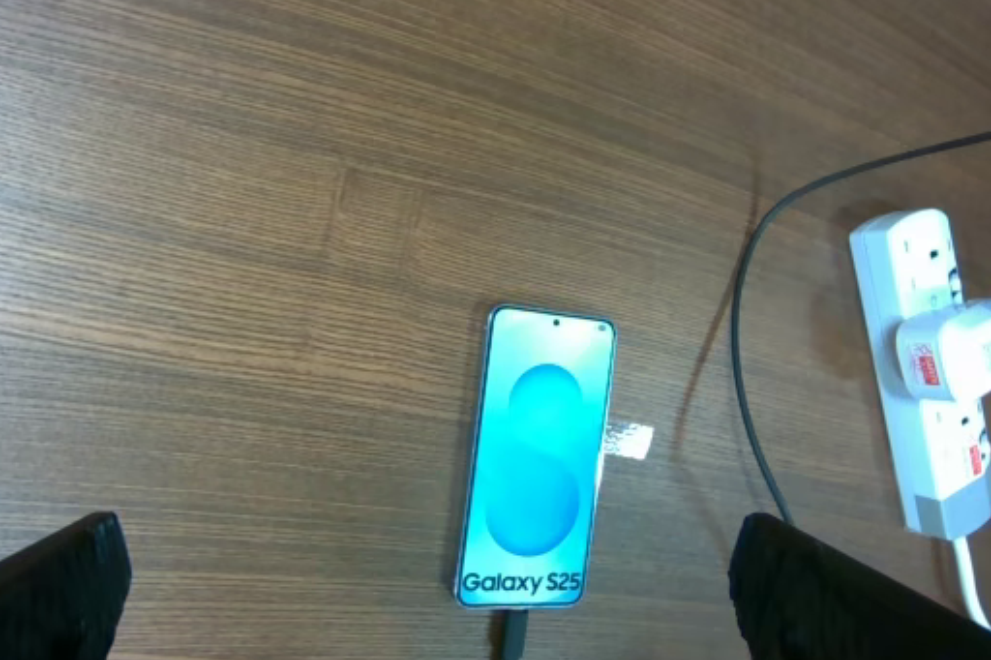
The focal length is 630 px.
* **fingertips to the socket:** 39.6 cm
* **fingers to the phone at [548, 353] forward along the tool axis:** 20.1 cm
* **L/R of the phone w.r.t. gripper:** right
